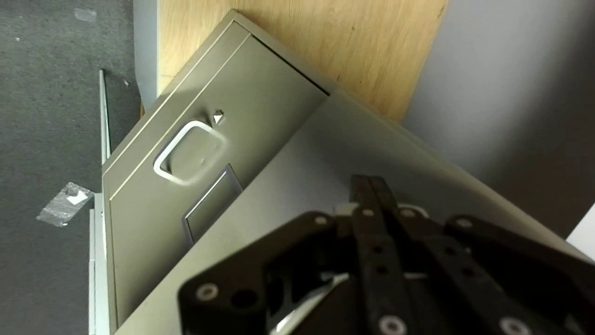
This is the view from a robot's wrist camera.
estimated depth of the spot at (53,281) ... 168 cm
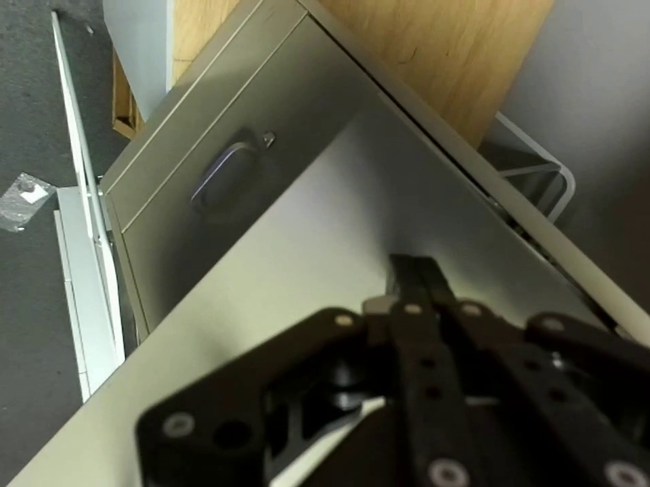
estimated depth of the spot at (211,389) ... 9 cm
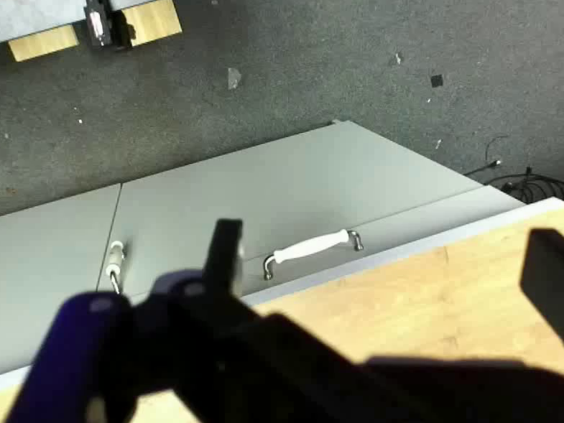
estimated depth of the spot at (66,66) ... 131 cm
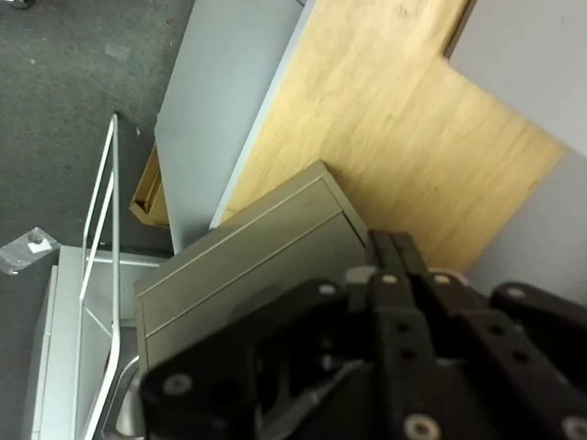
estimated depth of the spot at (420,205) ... 88 cm
